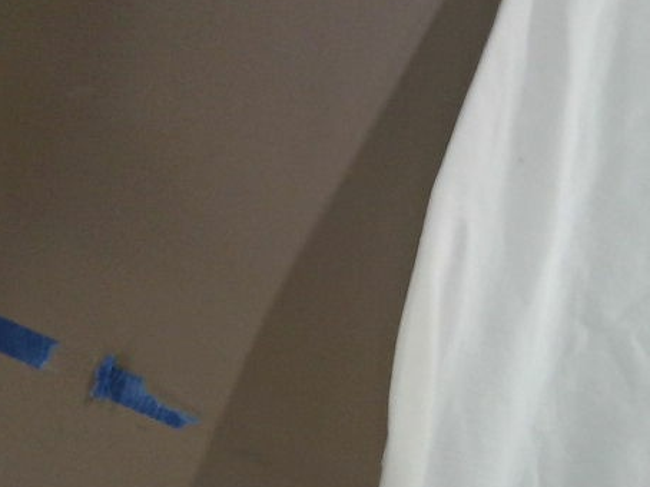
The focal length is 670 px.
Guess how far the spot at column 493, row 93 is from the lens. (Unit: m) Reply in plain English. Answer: I'd estimate 0.219 meters.
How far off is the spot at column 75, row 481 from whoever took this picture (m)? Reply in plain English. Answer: The spot at column 75, row 481 sits about 0.205 meters away.
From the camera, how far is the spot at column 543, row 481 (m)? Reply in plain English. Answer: The spot at column 543, row 481 sits about 0.214 meters away.
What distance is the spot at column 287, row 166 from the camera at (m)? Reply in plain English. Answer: That's 0.214 meters.
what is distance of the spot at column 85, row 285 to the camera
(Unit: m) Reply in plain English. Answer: Somewhere near 0.209 meters.
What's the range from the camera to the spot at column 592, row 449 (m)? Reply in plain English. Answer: The camera is 0.215 meters from the spot at column 592, row 449.
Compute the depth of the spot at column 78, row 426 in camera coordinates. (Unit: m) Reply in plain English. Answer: It's roughly 0.206 meters from the lens.
